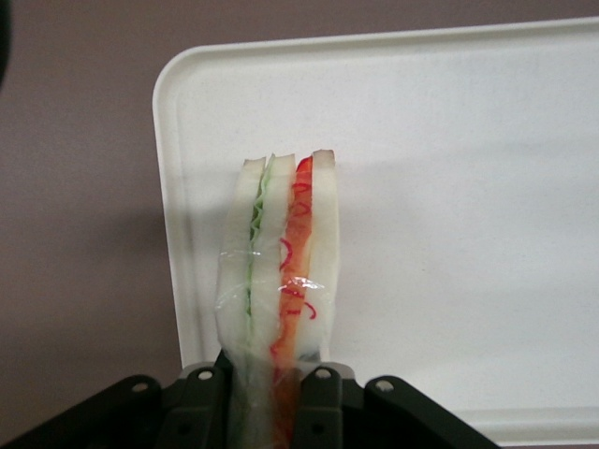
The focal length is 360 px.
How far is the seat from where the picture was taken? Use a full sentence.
I can't tell, because I don't see any seat.
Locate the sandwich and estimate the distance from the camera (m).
(281, 253), 0.14 m
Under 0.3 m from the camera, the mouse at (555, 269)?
I can't spot any mouse.
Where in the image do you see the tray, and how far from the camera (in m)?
(450, 186), 0.23 m
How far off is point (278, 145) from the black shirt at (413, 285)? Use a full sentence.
I can't tell, because I don't see any black shirt.
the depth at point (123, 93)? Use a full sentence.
The distance between the camera and point (123, 93) comes out to 0.23 m.
